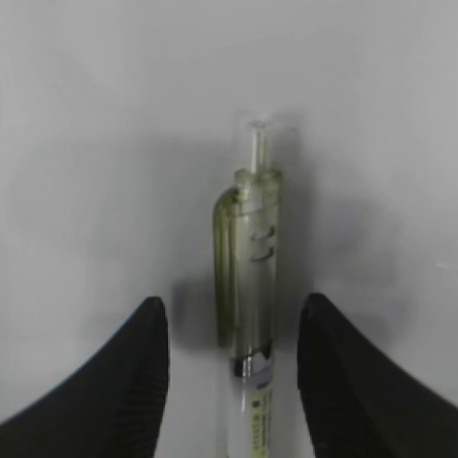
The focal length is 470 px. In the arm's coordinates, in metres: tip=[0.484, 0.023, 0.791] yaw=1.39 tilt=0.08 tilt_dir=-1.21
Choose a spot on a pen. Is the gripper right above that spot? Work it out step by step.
Pen: pixel (248, 285)
Going straight down, the gripper lands at: (229, 308)
Gap right in the picture ≈ 0.005 m
Gap up in the picture ≈ 0.012 m
Picture right, in the arm's axes = (cos(yaw), sin(yaw)) = (cos(1.39), sin(1.39)) = (0.180, 0.984)
Picture up, in the arm's axes = (-sin(yaw), cos(yaw)) = (-0.984, 0.180)
Move = gap right * picture right + gap up * picture up = 0.005 * (0.180, 0.984) + 0.012 * (-0.984, 0.180) = (-0.011, 0.007) m
Target = tip + move = (0.484, 0.023) + (-0.011, 0.007) = (0.473, 0.030) m
Distance to move = sqrt((-0.011)^2 + 0.007^2) = 0.013 m
Lined up (within 0.02 m)? 0.013 < 0.02, so yes
